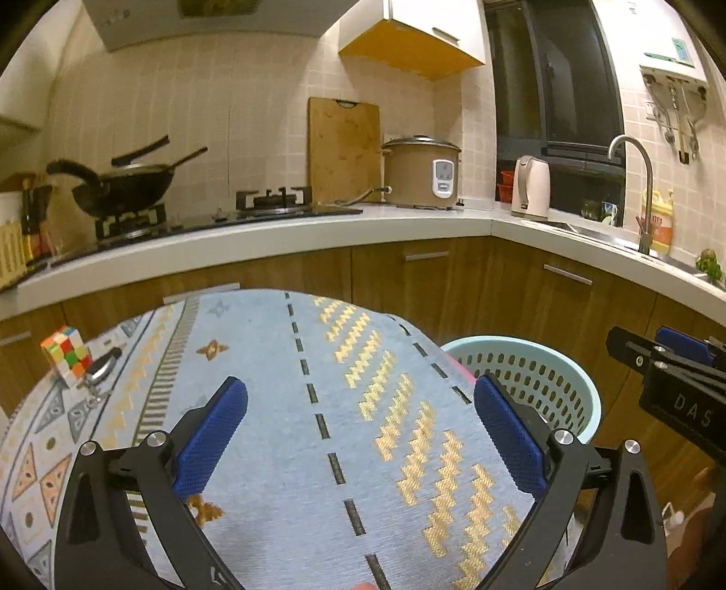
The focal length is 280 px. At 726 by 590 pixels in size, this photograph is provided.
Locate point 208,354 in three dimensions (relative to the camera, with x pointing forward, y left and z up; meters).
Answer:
(0.282, 0.175, -0.067)

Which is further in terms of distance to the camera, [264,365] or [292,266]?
[292,266]

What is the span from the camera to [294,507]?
13.5 cm

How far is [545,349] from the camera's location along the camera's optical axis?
1.295 ft

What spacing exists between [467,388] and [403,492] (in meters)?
0.124

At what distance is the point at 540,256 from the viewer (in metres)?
0.626

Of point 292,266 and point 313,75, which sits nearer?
point 292,266

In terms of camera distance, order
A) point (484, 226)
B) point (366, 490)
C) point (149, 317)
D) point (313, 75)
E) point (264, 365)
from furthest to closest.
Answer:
1. point (313, 75)
2. point (484, 226)
3. point (149, 317)
4. point (264, 365)
5. point (366, 490)

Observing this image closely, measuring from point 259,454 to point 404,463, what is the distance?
0.103 m

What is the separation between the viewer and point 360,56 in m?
0.903

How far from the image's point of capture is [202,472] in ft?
0.212

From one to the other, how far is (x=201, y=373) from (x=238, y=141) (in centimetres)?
89.8

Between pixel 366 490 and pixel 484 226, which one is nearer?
pixel 366 490

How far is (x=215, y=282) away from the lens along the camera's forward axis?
1.431 ft

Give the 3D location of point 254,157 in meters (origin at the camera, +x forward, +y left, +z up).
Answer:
(0.883, 0.389, 0.494)

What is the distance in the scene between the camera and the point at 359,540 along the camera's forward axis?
11.5cm

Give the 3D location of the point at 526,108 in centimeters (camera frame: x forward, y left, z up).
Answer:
(104.2, -84.2, 96.1)

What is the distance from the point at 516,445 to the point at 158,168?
0.742 metres

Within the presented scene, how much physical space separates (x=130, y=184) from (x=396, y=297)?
26.80 inches

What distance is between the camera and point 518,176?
85.1cm

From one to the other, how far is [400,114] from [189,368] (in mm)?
1280

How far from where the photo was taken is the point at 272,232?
454 millimetres

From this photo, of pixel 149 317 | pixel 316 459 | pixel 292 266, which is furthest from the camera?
pixel 292 266
